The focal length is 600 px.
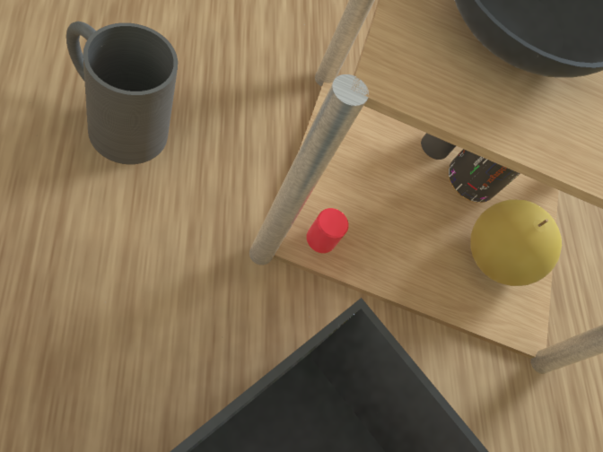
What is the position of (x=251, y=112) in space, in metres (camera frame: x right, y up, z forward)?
(-0.046, 0.105, 0.560)

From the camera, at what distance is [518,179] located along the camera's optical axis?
606 mm

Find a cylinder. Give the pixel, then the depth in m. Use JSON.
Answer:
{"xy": [327, 230], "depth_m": 0.480}

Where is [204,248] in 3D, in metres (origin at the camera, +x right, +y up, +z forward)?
(-0.079, -0.018, 0.490)

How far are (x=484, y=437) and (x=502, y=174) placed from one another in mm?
222

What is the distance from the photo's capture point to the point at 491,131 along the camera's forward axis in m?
0.326

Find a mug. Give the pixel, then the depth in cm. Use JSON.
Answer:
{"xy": [130, 68], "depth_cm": 48.9}

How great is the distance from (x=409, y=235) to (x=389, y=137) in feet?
0.342

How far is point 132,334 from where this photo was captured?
44.5 centimetres

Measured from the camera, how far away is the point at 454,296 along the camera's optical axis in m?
0.526

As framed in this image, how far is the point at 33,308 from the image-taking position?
1.426 feet

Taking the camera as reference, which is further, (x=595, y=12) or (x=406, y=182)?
(x=406, y=182)

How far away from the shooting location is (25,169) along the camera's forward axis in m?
0.478

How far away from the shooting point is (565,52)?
14.35 inches

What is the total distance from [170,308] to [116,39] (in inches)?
8.11

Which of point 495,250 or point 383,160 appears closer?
point 495,250

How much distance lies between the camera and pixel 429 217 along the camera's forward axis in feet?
1.822

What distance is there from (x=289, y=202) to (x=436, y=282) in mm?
190

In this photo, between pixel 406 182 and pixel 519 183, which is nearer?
pixel 406 182
